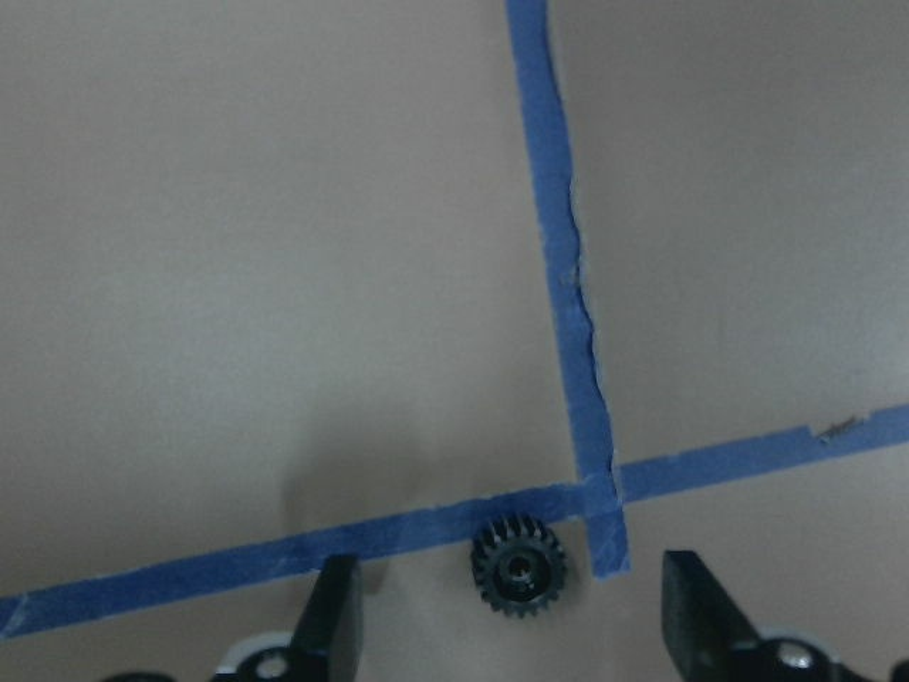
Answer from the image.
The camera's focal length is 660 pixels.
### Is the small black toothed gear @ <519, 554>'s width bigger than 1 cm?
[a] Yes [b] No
[a]

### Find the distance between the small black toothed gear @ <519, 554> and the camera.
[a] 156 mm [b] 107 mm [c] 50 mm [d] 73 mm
[a]

